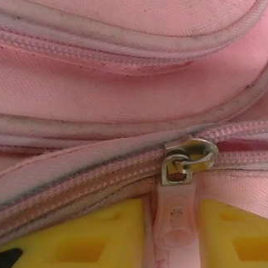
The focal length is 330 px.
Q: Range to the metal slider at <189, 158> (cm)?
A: Approximately 8.3 cm.
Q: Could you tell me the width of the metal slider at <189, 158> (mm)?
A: Probably around 13 mm.
